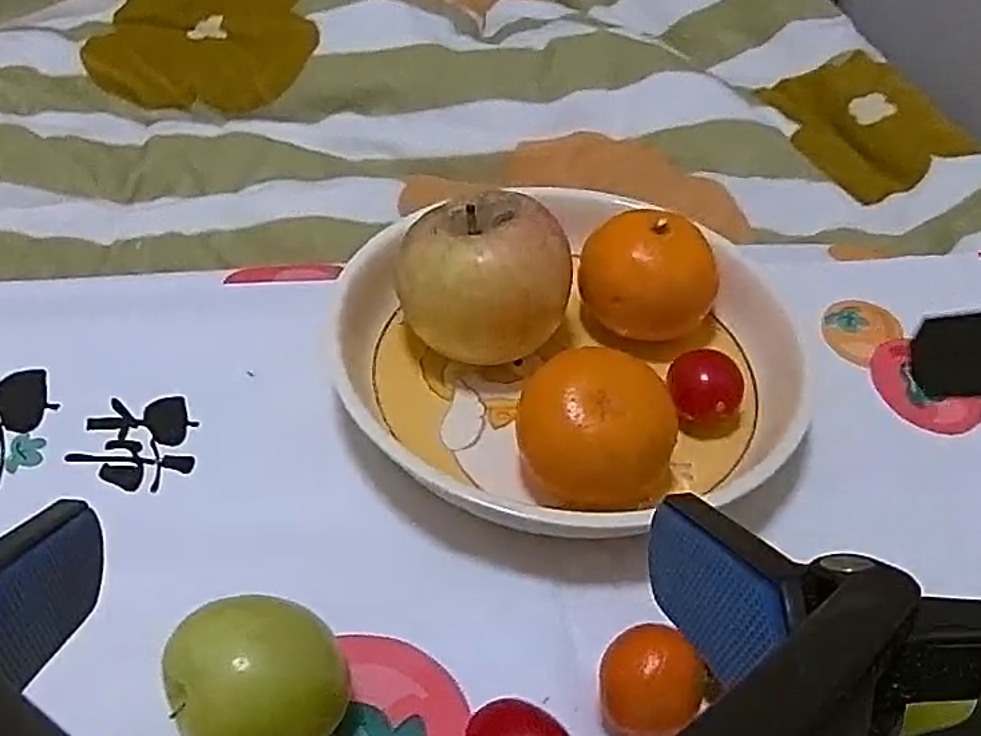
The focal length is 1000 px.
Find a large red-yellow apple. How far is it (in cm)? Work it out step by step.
Location: (482, 266)
Opposite edges: (401, 302), (570, 257)
Apparent span = sqrt((570 - 401)^2 + (302 - 257)^2) = 175 px
Real span: about 6.9 cm
Depth = focal length * real span / apparent span = 1000 * 6.9 / 175 = 39.4 cm
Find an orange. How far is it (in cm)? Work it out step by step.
Location: (593, 411)
Opposite edges: (517, 427), (677, 427)
Apparent span = 677 - 517 = 160 px
Real span: about 5.7 cm
Depth = focal length * real span / apparent span = 1000 * 5.7 / 160 = 35.6 cm
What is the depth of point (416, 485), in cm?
37.5
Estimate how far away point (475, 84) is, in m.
0.922
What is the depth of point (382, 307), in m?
0.431
